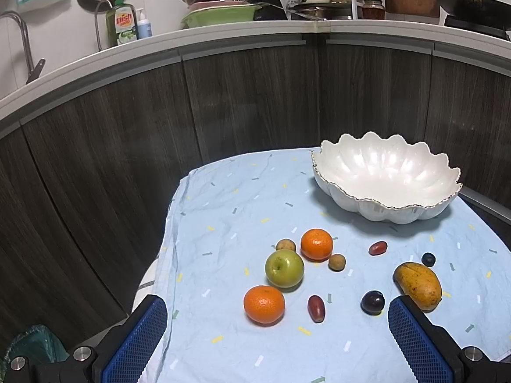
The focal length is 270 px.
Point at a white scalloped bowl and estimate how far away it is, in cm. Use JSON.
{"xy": [394, 180], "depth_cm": 51.9}
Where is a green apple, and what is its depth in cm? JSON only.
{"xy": [284, 267], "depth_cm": 31.6}
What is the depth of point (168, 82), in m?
0.523
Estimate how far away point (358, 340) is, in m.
0.267
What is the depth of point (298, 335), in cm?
28.0
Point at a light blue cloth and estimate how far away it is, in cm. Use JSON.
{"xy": [337, 374], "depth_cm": 23.8}
